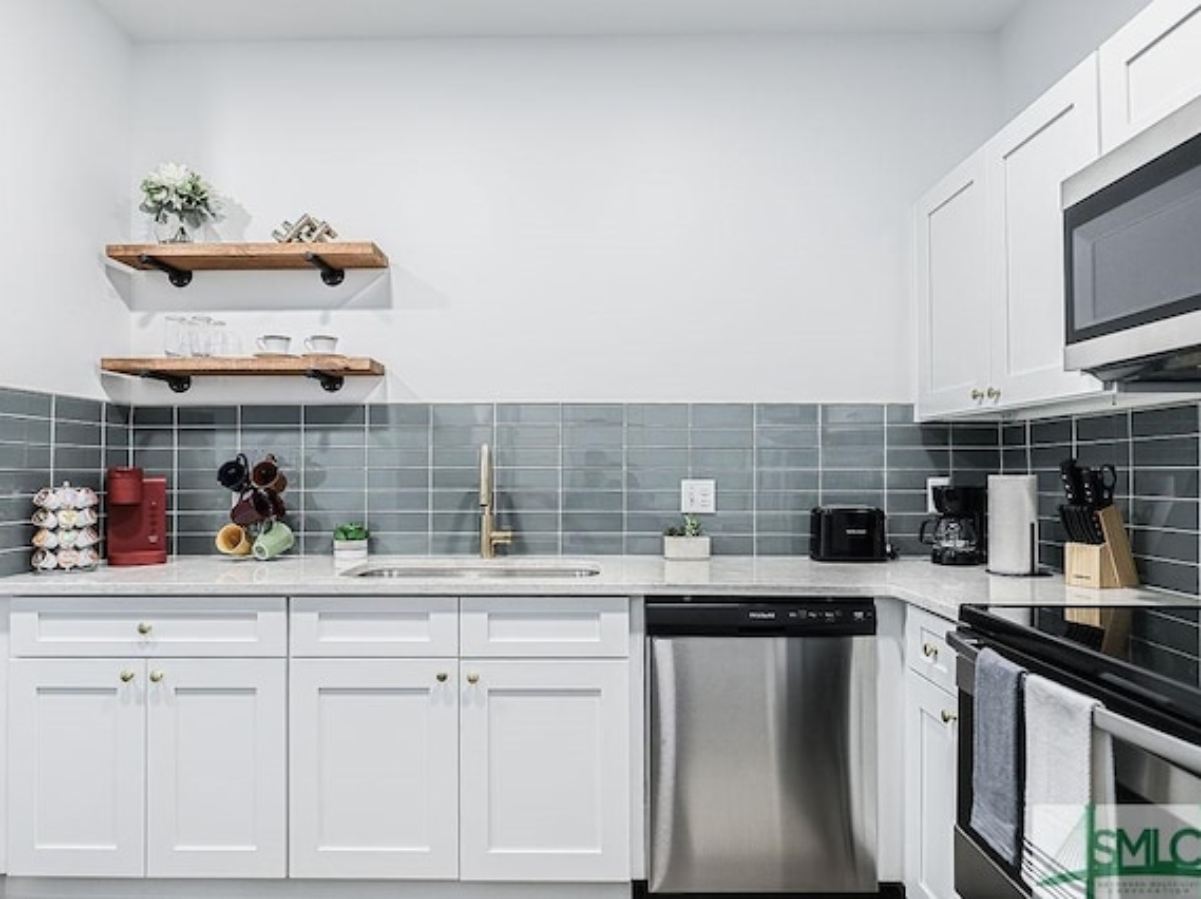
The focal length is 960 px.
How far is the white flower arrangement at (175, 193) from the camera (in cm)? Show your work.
Endpoints: (138, 205), (222, 206)
True span ≈ 26.1 cm
Apparent span = sqrt((222 - 138)^2 + (206 - 205)^2) = 84 px
Depth = focal length * true span / apparent span = 960 * 26.1 / 84 = 298.3 cm
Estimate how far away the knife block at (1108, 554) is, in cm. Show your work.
Endpoints: (1104, 507), (1104, 589)
True span ≈ 18.9 cm
Apparent span = 589 - 507 = 82 px
Depth = focal length * true span / apparent span = 960 * 18.9 / 82 = 221.3 cm
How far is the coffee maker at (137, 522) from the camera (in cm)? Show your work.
Endpoints: (137, 467), (136, 565)
True span ≈ 29.4 cm
Apparent span = sqrt((137 - 136)^2 + (565 - 467)^2) = 98 px
Depth = focal length * true span / apparent span = 960 * 29.4 / 98 = 288.0 cm
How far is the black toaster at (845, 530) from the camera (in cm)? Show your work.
Endpoints: (809, 533), (886, 533)
True span ≈ 23.4 cm
Apparent span = 886 - 809 = 77 px
Depth = focal length * true span / apparent span = 960 * 23.4 / 77 = 291.7 cm
